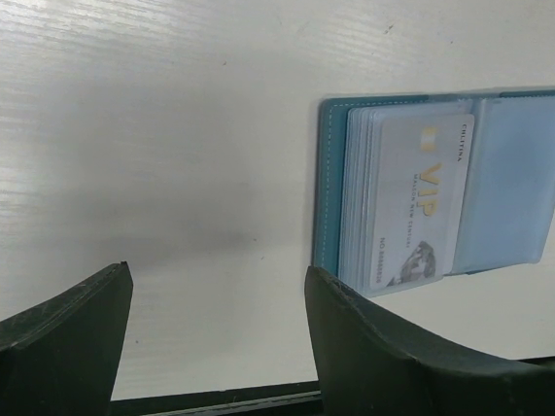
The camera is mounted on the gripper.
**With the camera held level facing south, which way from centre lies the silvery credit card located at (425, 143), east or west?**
west

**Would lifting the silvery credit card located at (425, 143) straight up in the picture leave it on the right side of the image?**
yes

